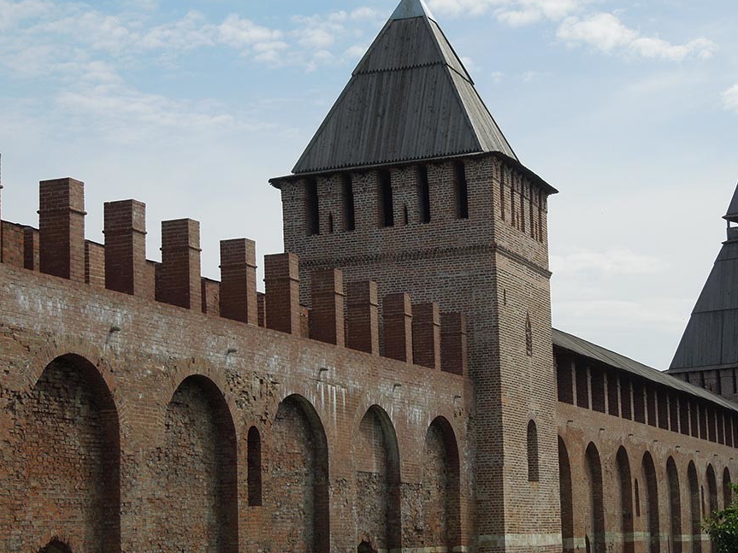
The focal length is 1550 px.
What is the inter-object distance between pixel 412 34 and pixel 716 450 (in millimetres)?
24417

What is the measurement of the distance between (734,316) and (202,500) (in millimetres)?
47795

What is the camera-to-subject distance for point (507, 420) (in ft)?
104

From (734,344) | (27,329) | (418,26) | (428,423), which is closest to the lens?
(27,329)

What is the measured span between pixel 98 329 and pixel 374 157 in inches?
522

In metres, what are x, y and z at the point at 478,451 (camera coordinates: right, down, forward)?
(2.23, 3.57, 31.60)

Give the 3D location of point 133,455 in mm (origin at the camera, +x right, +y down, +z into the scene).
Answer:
(-3161, 2415, 20939)

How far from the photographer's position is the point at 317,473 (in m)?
25.9

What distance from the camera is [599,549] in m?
40.1

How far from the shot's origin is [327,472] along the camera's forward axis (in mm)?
25781

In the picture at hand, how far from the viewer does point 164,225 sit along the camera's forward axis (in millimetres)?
22943

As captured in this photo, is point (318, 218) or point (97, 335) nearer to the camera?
point (97, 335)

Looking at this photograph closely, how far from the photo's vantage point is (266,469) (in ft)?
79.2

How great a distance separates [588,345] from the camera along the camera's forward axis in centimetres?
4273

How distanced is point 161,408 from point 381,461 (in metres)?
7.64

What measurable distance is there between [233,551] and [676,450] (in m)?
27.8

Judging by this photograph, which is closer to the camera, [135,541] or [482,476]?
[135,541]

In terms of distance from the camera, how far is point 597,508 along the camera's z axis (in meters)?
40.4

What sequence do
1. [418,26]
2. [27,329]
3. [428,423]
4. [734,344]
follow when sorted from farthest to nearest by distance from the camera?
[734,344]
[418,26]
[428,423]
[27,329]

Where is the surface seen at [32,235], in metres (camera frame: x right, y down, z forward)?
(-4.42, -0.54, 20.50)

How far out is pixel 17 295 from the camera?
61.8ft

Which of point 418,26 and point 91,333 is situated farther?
point 418,26

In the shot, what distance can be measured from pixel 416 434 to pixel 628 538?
15683 mm
